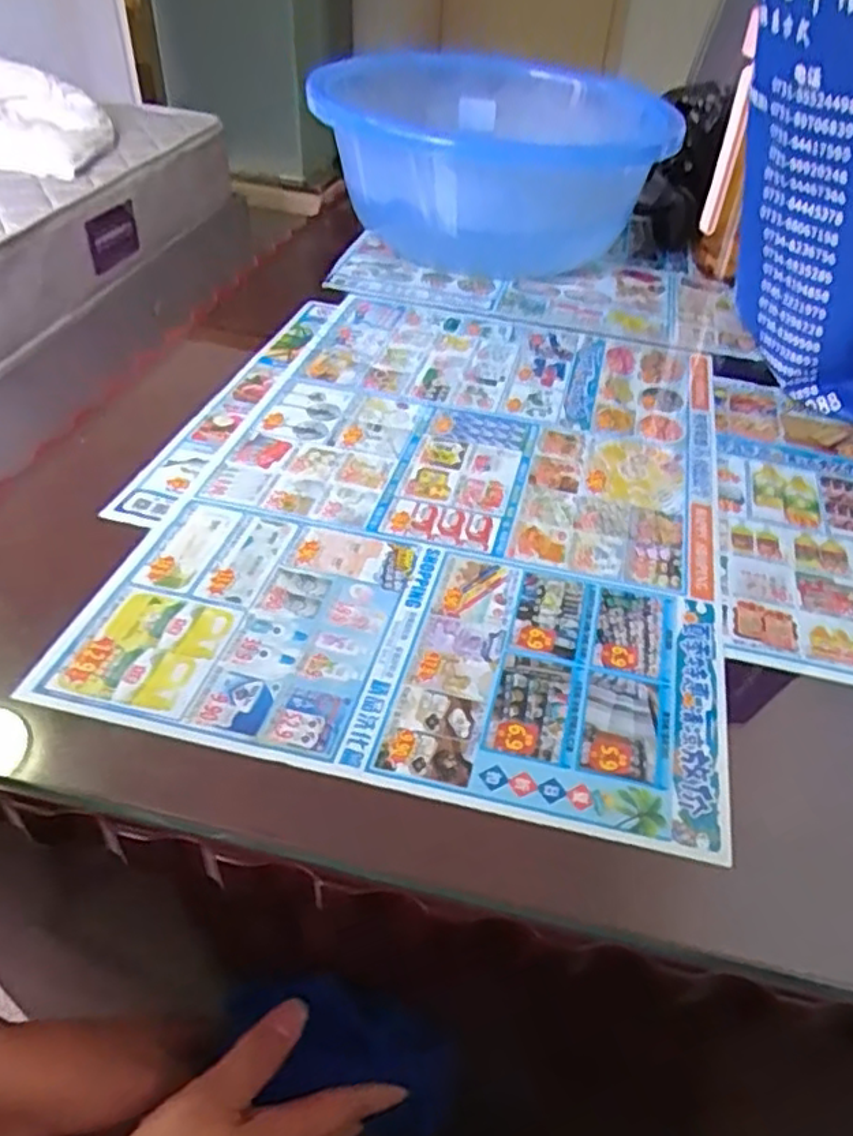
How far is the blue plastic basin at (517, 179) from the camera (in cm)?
74.9
